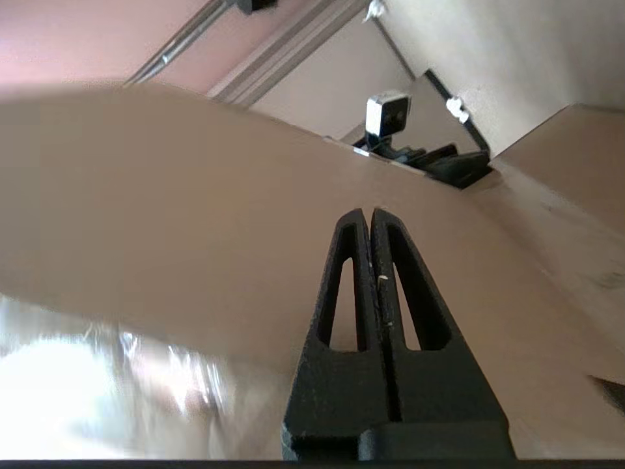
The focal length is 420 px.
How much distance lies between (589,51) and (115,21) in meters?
1.029

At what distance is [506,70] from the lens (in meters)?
0.465

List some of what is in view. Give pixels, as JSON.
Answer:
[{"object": "cardboard lid", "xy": [143, 215]}]

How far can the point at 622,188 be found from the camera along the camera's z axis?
235 millimetres

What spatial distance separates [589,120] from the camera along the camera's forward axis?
0.321m

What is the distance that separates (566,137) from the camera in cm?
32.4

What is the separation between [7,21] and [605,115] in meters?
1.188

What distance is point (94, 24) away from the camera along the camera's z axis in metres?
0.996

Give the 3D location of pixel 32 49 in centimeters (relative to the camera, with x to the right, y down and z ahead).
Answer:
(-67.0, -44.2, 102.7)

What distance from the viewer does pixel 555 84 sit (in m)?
0.374

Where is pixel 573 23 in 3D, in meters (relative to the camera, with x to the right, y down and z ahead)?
(0.188, -0.152, 0.290)

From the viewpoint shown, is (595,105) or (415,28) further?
(415,28)

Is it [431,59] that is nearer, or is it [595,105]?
[595,105]

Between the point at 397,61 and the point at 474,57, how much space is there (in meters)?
0.625

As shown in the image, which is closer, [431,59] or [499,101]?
[499,101]

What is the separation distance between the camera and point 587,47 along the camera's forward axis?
0.964 ft

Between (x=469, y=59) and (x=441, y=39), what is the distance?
0.097m

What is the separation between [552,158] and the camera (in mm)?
314
